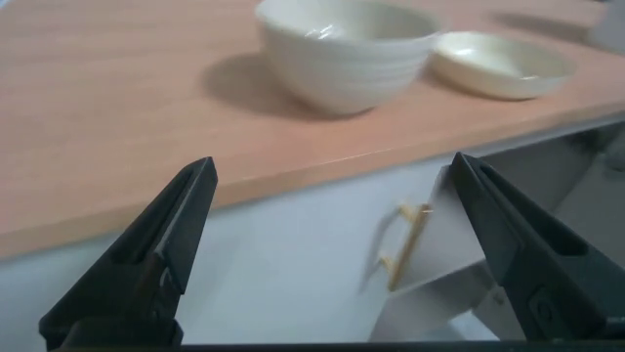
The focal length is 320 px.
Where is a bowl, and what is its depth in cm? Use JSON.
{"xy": [347, 49], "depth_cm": 18.2}
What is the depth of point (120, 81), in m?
0.262
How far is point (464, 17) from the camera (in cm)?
60.4
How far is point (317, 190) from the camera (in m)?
0.231
